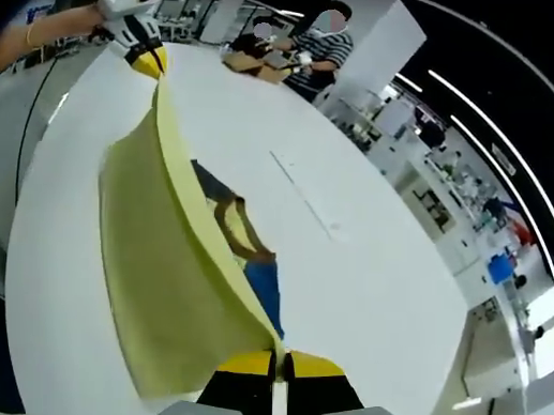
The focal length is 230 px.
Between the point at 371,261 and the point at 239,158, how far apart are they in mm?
369

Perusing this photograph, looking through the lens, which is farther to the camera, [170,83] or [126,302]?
[170,83]

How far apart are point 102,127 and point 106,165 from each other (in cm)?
17.4

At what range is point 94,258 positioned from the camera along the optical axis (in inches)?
7.99

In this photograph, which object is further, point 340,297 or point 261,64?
point 261,64

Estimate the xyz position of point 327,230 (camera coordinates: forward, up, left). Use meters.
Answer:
(0.458, -0.046, -0.104)

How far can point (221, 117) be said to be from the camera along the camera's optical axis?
0.605 meters

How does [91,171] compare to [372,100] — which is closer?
[91,171]

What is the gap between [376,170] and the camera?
0.946 meters

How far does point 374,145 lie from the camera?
2.262 metres

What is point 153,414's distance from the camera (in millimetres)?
122

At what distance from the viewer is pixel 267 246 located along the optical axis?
0.353 metres

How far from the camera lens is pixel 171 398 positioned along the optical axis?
139 millimetres

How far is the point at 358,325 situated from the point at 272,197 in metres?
0.288

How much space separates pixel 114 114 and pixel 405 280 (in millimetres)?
825

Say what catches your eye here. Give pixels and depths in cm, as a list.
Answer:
- table (352, 280): 39.1 cm

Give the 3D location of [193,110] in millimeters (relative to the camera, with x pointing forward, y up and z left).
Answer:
(568, 280, 230)

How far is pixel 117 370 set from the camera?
0.137 meters
